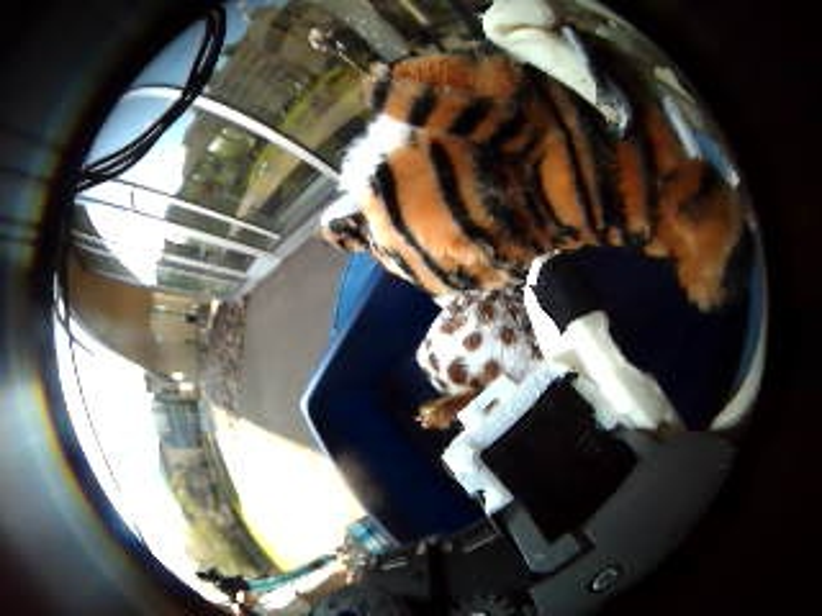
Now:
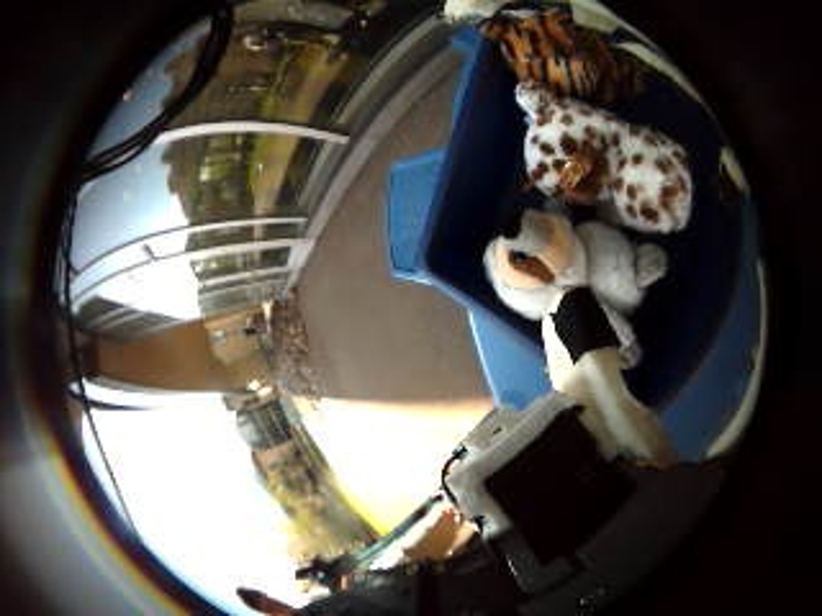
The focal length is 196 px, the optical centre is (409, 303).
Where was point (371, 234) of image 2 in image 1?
[333, 277]
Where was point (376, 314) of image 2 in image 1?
[314, 356]
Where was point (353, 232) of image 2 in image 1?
[318, 267]
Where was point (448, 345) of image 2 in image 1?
hidden
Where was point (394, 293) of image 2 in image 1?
hidden
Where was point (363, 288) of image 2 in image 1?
[309, 326]
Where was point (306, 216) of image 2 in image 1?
[282, 235]
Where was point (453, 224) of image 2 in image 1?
[341, 377]
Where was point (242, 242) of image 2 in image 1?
[215, 234]
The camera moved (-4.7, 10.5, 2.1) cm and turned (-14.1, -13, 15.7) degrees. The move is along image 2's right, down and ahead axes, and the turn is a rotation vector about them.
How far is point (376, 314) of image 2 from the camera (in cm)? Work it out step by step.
Same point in image 1: (314, 356)
Lens distortion: small
With the camera's turn undone = (314, 356) rotated by (14.1, 13, -15.7) degrees = (376, 320)
Parallax in y = 320 - 314 = 6 px, too small to triangulate
Depth by eye ≈ 182.5 cm
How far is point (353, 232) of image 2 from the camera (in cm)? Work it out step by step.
Same point in image 1: (318, 267)
Lens distortion: small
With the camera's turn undone = (318, 267) rotated by (14.1, 13, -15.7) degrees = (351, 240)
Parallax in y = 240 - 232 = 8 px, too small to triangulate
Depth by eye ≈ 182.7 cm
